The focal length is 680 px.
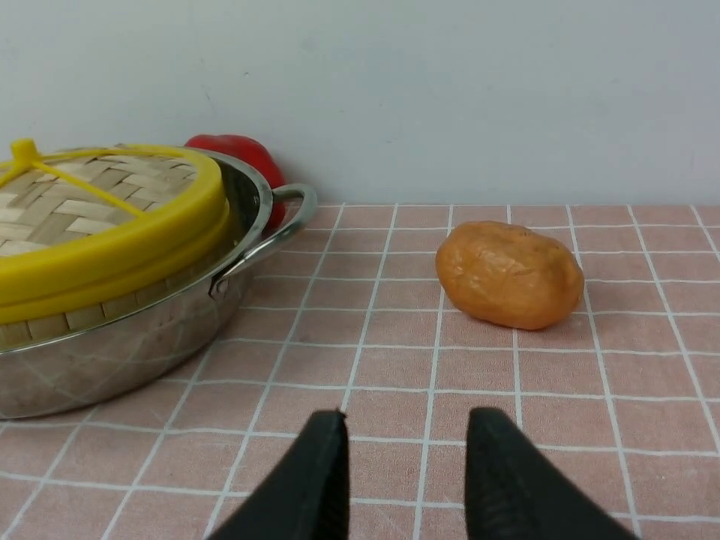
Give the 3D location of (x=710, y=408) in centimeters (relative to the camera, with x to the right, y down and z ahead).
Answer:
(16.9, 6.7, 32.7)

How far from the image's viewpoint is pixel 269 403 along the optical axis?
1.159ft

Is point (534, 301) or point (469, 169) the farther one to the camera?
point (469, 169)

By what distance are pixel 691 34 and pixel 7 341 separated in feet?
1.47

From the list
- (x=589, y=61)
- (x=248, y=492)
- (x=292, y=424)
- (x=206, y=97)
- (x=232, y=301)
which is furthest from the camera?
(x=206, y=97)

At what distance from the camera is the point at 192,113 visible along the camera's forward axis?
540 millimetres

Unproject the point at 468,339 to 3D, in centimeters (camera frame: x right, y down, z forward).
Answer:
(6.2, 4.0, 38.9)

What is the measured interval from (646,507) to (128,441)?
24.0cm

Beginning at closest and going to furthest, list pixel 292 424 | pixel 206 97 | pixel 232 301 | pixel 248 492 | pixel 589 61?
pixel 248 492, pixel 292 424, pixel 232 301, pixel 589 61, pixel 206 97

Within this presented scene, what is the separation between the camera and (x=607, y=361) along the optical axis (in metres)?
0.36

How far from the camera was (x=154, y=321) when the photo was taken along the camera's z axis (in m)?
0.33

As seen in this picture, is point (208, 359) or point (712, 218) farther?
point (712, 218)

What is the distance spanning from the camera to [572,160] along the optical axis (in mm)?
517

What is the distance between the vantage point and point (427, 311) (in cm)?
41.7

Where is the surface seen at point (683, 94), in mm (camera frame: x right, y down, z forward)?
(226, -123, 476)

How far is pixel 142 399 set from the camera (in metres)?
0.36

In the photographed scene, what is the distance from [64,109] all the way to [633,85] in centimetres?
43.6

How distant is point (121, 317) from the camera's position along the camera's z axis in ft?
1.04

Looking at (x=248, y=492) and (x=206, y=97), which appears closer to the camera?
(x=248, y=492)

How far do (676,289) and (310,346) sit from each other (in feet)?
0.75

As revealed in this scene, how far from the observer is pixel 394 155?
1.758 ft

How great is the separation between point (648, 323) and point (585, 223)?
5.08 inches

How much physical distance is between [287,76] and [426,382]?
0.885 feet
